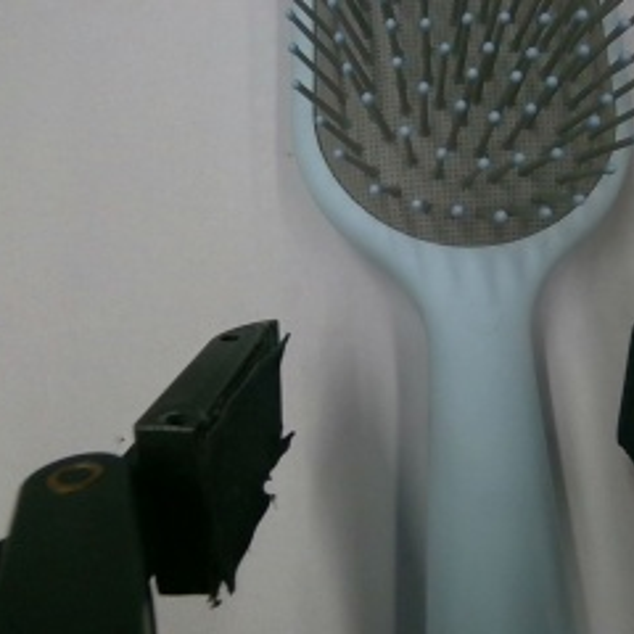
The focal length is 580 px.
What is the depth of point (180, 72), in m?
0.14
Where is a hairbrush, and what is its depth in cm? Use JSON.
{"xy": [463, 112], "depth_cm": 9.3}
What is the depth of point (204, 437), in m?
0.06
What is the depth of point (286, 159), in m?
0.13
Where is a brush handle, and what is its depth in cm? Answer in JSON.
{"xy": [495, 558], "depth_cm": 10.3}
